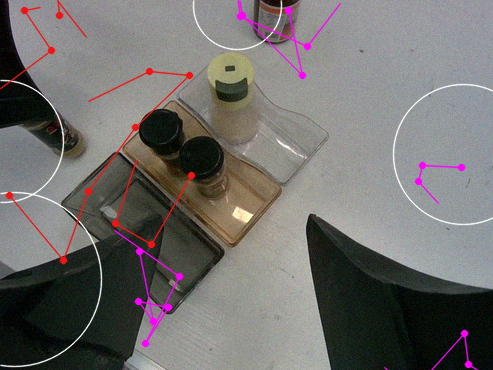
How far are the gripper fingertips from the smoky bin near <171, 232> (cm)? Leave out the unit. 23.2
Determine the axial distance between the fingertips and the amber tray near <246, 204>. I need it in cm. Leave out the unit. 13.9
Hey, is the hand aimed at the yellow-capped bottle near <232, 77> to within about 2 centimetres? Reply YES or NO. NO.
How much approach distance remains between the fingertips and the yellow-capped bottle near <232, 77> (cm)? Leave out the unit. 18.6
